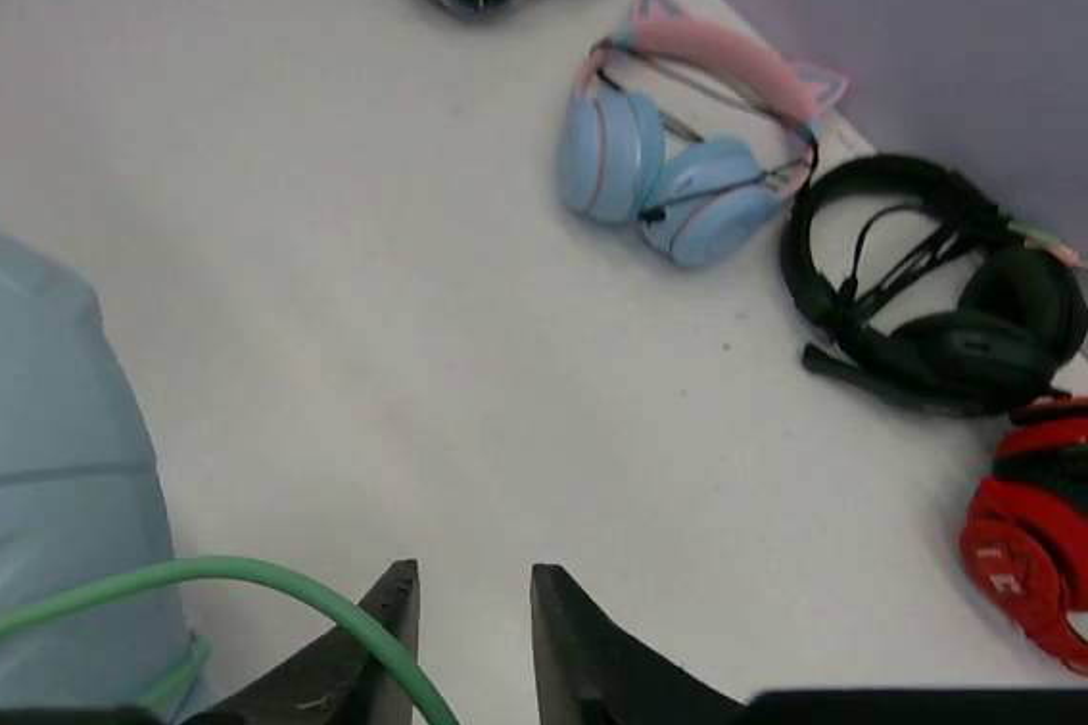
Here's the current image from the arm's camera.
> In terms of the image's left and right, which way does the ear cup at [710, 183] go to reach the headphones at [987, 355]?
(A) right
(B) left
A
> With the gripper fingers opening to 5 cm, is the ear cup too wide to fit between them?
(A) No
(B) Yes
B
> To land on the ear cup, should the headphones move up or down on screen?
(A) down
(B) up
B
